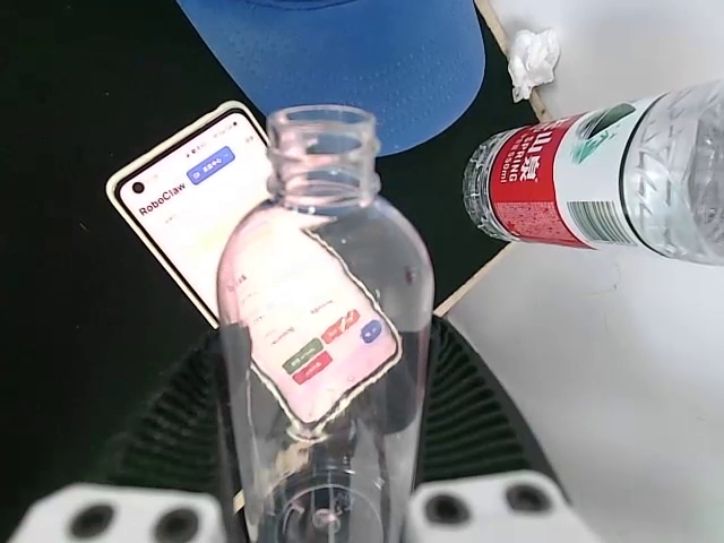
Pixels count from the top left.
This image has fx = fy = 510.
Operator: Is the point at x=544, y=518 further back in the scene than the point at x=497, y=135?
Robot: No
Operator: what depth is the phone @ x=194, y=192 at
Give it in mm.
Robot: 241 mm
Operator: Is the blue cap @ x=341, y=58 farther from the camera than the crumpled tissue @ x=534, y=58, or is it the other way around?
Robot: The crumpled tissue
Operator: Tell me if the point at x=640, y=391 is beyond 300 mm from the camera.
Robot: Yes
Operator: Please tell me the depth of the point at x=130, y=241 as seen from the camera. Give it in mm.
Robot: 237 mm
